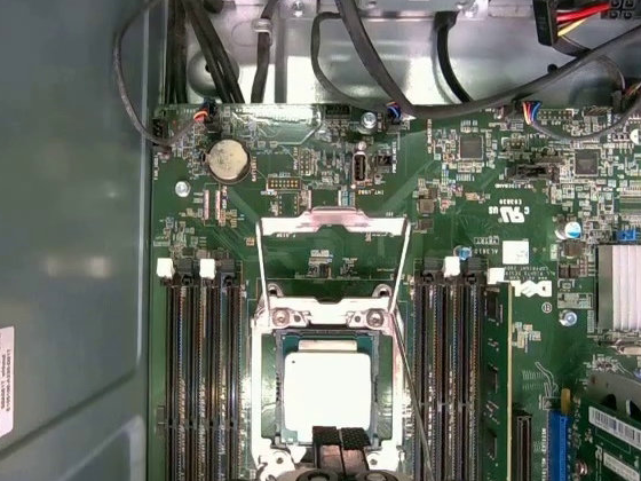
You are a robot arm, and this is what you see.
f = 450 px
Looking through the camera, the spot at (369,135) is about 233mm away.
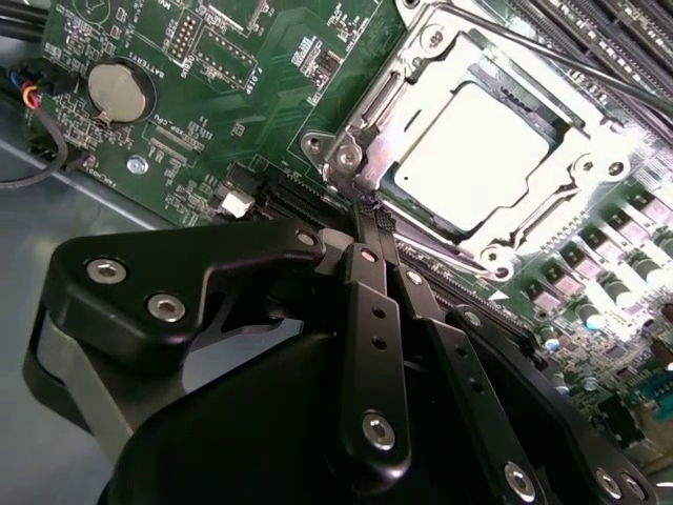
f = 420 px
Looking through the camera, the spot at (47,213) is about 148mm away.
